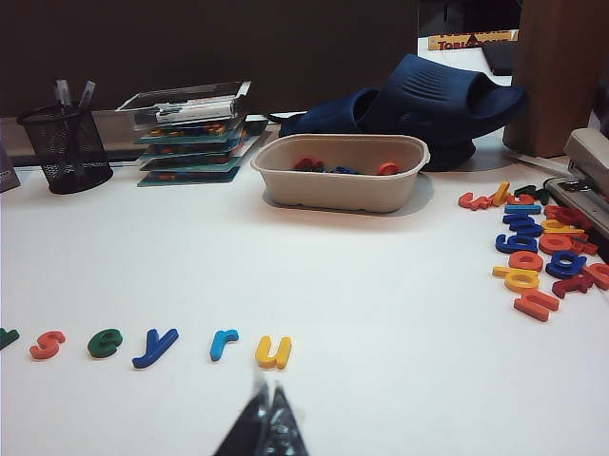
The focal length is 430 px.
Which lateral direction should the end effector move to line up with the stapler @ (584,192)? right
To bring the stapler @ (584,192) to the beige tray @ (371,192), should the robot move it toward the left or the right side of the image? left
